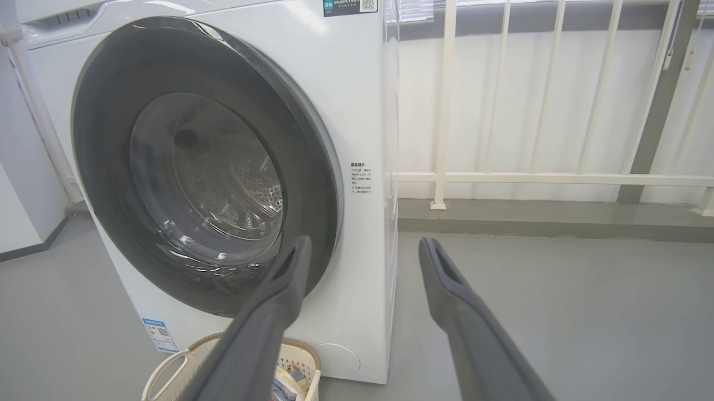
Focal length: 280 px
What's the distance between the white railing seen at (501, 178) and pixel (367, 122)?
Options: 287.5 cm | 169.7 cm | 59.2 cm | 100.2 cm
100.2 cm
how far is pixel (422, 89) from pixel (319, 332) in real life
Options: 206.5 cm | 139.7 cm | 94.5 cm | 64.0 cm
94.5 cm
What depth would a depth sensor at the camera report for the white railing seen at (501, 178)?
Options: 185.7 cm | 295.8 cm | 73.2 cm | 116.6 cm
116.6 cm
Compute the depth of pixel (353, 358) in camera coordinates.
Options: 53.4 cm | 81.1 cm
53.4 cm
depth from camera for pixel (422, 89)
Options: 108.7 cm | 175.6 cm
108.7 cm
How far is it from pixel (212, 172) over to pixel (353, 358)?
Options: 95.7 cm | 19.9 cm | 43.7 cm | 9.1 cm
43.7 cm
